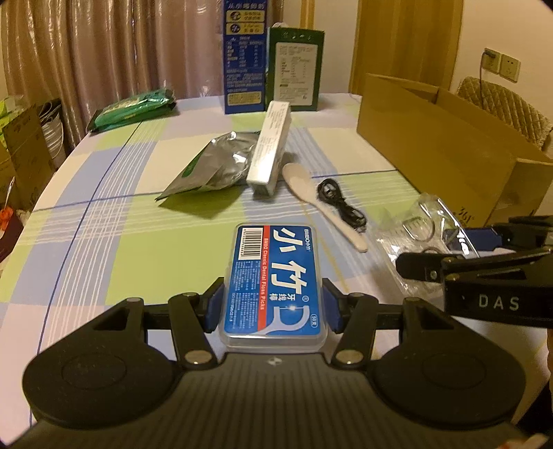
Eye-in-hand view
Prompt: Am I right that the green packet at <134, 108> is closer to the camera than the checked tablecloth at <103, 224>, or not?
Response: no

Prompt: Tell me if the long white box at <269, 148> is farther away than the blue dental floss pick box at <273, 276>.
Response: yes

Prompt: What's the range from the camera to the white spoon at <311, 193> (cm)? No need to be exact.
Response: 33

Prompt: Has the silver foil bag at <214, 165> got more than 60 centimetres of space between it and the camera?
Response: no

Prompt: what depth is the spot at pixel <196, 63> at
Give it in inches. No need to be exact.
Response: 48

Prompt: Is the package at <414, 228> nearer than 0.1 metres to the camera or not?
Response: no

